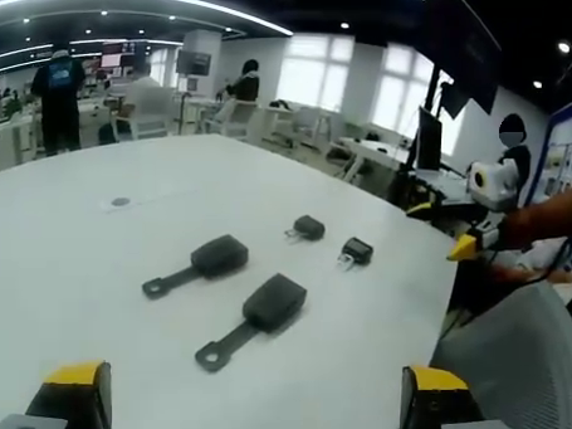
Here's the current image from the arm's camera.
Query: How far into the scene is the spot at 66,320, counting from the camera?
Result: approximately 20.7 cm
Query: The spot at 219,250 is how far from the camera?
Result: approximately 36.4 cm
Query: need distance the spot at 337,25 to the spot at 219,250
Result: approximately 548.3 cm
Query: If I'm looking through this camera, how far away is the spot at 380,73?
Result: approximately 400.9 cm
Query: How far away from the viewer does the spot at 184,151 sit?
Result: approximately 92.1 cm
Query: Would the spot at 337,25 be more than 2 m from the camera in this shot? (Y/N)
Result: Y
